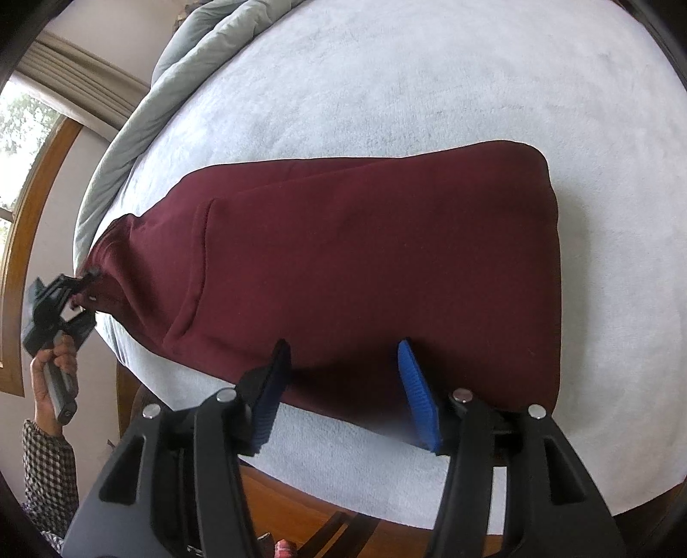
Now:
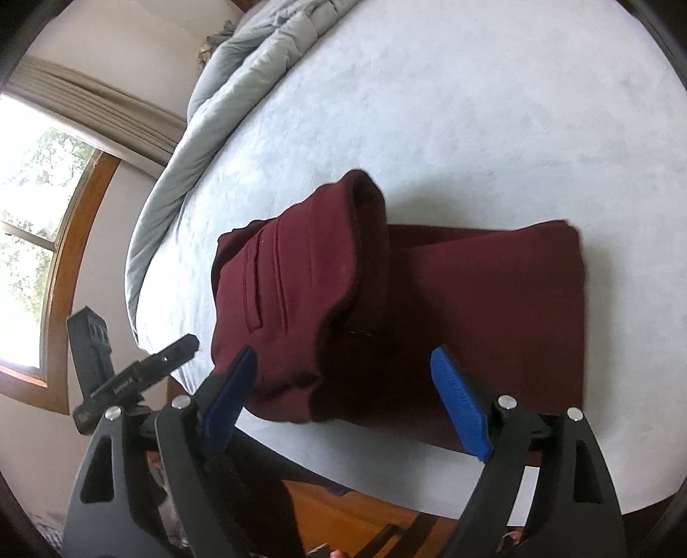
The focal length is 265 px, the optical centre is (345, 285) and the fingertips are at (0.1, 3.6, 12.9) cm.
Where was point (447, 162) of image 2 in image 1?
[391, 104]
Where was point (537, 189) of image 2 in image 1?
[493, 127]
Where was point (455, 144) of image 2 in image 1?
[403, 90]
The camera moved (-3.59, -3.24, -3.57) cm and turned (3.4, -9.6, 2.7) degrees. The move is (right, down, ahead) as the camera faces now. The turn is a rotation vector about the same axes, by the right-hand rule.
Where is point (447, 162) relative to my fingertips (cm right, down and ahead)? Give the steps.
Same point in image 1: (391, 104)
Lens distortion: too large to triangulate
Depth ~ 24.0 cm
Right of the camera ~ 10.6 cm
Down from the camera ~ -12.8 cm
From the fingertips = (right, down, depth) - fingertips = (10.6, -12.8, 24.0) - (0.1, 3.6, 12.9) = (10.5, -16.4, 11.1) cm
If I closed now, would that point be between the fingertips? no
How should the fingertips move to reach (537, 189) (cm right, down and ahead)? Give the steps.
Same point in image 1: (493, 127)
Lens distortion: too large to triangulate
Depth ~ 17.7 cm
Right of the camera ~ 17.0 cm
Down from the camera ~ -8.4 cm
From the fingertips = (right, down, depth) - fingertips = (17.0, -8.4, 17.7) - (0.1, 3.6, 12.9) = (16.9, -12.0, 4.8) cm
If I closed now, would that point be between the fingertips? no
